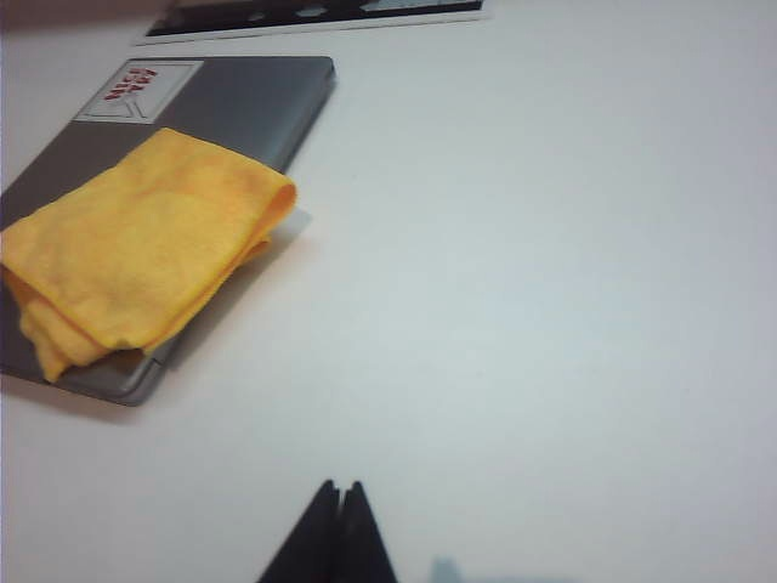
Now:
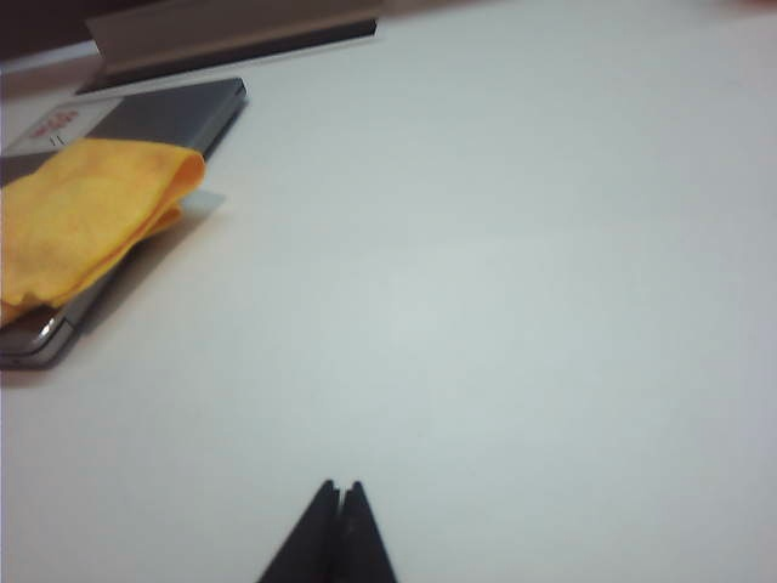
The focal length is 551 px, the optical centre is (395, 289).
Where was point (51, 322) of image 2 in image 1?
[141, 365]
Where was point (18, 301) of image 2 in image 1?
[111, 345]
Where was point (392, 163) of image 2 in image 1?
[497, 207]
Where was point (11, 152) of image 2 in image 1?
[85, 116]
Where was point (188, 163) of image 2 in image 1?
[281, 193]
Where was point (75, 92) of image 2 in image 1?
[149, 32]
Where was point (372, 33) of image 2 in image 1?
[478, 8]
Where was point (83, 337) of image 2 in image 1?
[169, 372]
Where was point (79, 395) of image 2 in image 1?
[168, 447]
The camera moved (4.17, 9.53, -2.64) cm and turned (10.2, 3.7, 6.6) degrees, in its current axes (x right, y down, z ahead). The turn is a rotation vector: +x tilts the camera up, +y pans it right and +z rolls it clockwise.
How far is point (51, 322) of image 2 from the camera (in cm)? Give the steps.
Same point in image 1: (141, 365)
Lens distortion: small
With the camera's turn undone = (141, 365) rotated by (-10.2, -3.7, -6.6) degrees = (100, 507)
Parallax in y = 507 - 322 = 185 px
Pixels from centre = 507 - 289 = 218 px
Depth = (focal length · move down - pixels from centre · move ahead) / parallax = (551 · 9.53 - 218 · (-2.64)) / 185 = (5251.03 - (-575.52)) / 185 = 5826.55 / 185 = 31.5 cm
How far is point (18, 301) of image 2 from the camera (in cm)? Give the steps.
Same point in image 1: (111, 345)
Lens distortion: small
With the camera's turn undone = (111, 345) rotated by (-10.2, -3.7, -6.6) degrees = (66, 489)
Parallax in y = 489 - 301 = 188 px
Pixels from centre = 489 - 289 = 200 px
Depth = (focal length · move down - pixels from centre · move ahead) / parallax = (551 · 9.53 - 200 · (-2.64)) / 188 = (5251.03 - (-528)) / 188 = 5779.03 / 188 = 30.7 cm
